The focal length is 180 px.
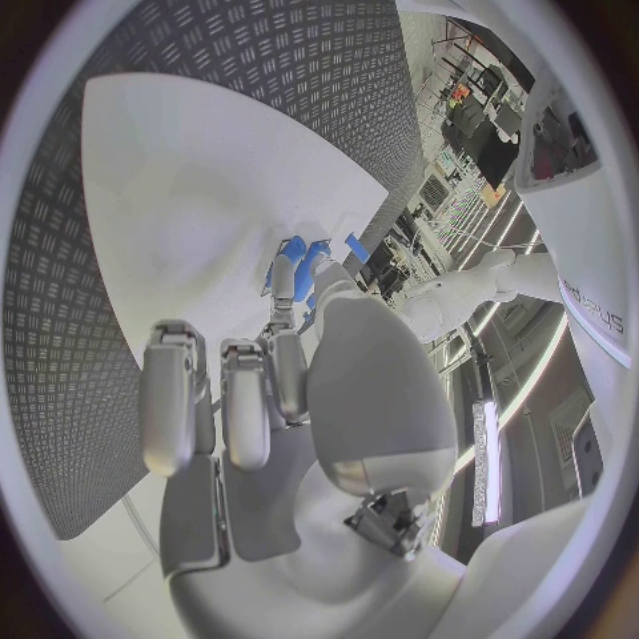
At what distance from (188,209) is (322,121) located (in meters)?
0.094

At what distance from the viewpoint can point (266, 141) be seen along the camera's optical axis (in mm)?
76

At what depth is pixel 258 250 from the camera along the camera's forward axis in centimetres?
13.7

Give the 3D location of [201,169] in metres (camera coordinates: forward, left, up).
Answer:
(0.061, 0.050, 0.054)

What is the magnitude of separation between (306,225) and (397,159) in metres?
0.201

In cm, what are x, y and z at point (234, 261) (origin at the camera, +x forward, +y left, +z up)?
(12.2, 5.7, 3.3)

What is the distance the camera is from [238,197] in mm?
89

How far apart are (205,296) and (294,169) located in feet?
0.317

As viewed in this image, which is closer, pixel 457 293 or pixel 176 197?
pixel 176 197

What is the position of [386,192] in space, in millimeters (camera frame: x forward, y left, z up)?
(291, -139, 191)

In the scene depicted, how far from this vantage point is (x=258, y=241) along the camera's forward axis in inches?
5.08

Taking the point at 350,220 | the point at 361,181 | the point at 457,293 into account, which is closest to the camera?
the point at 361,181

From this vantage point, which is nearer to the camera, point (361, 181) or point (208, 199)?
point (208, 199)

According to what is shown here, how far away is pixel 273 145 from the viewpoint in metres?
0.081

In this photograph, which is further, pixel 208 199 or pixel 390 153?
pixel 390 153

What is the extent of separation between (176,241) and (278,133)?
0.071m

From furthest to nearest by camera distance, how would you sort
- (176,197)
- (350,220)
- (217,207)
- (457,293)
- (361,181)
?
1. (457,293)
2. (350,220)
3. (361,181)
4. (217,207)
5. (176,197)

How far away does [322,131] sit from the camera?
0.098 m

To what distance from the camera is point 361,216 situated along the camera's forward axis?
26.8cm

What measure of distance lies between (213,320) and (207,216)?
8.9 centimetres

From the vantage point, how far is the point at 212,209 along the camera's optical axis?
0.080 m

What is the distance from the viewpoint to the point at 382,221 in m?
0.416

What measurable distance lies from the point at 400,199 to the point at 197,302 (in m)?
0.498
